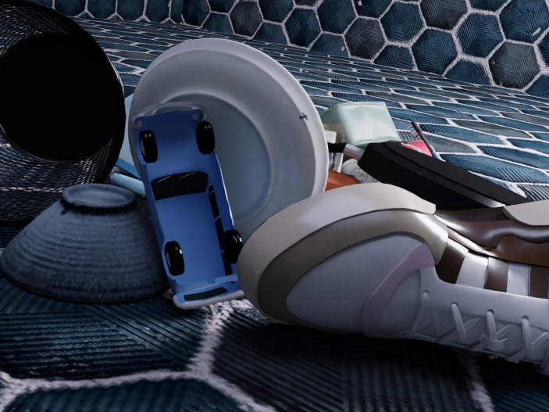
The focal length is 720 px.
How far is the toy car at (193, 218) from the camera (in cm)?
51.9
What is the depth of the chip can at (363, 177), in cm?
90.4
